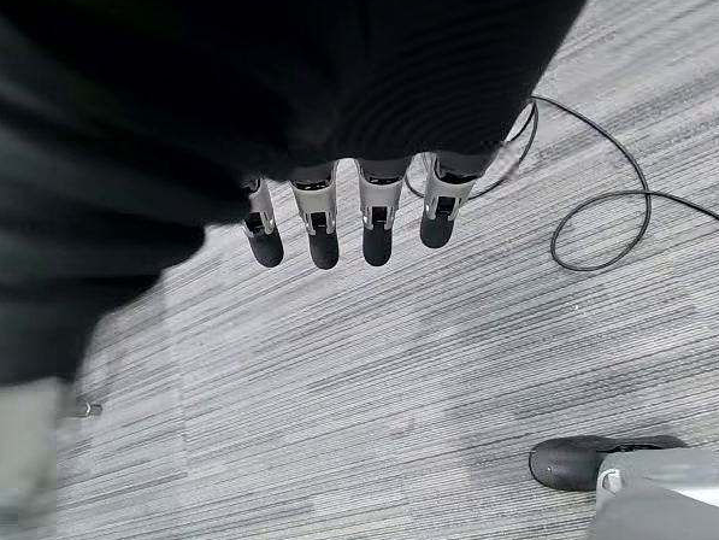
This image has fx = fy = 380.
Measured from the camera, the surface at (348, 219) is 80.6 cm away.
Measured from the camera, the surface at (531, 273) is 63.2 cm away.
Measured from the camera, the surface at (183, 329) is 100.1 cm away.
Measured from the camera, the surface at (119, 487) is 99.9 cm away.
Measured from the camera, the surface at (18, 385) is 11.5 cm away.
